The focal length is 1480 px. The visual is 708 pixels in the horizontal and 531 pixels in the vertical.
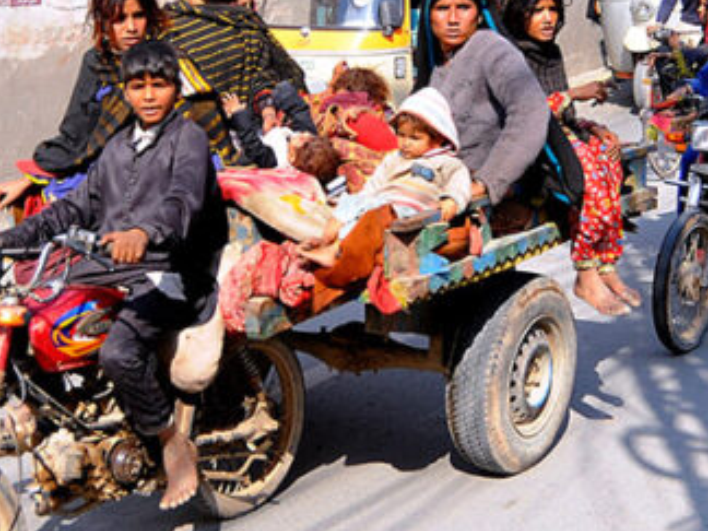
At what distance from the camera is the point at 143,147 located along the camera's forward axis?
4758 mm

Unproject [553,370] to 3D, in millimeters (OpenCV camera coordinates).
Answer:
(823, 431, 6079)

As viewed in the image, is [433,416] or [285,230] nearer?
[285,230]

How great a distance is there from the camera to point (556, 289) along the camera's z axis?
5.95m

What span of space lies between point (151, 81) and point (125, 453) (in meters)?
1.16

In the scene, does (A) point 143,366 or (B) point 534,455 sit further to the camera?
(B) point 534,455

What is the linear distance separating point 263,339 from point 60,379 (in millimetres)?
702

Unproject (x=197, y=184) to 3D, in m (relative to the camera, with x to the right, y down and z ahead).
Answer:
(-0.49, -0.25, 4.67)

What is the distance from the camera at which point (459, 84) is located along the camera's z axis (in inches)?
236

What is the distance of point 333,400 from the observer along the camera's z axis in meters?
6.87

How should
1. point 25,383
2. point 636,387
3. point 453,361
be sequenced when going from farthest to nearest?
point 636,387
point 453,361
point 25,383

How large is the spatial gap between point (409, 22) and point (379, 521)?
7563 millimetres

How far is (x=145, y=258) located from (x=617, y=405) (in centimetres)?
282

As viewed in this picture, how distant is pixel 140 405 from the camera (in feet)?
14.9

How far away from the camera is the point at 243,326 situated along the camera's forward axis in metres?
4.71

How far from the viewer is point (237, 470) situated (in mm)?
5255

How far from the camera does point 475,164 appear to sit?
595cm

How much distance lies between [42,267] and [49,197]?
4.73 ft

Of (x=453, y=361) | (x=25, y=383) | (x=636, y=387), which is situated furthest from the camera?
(x=636, y=387)

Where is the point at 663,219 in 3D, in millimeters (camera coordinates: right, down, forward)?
(2226, -330, 10606)

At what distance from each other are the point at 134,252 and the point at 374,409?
8.86ft

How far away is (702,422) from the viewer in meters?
6.39

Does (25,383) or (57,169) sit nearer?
(25,383)
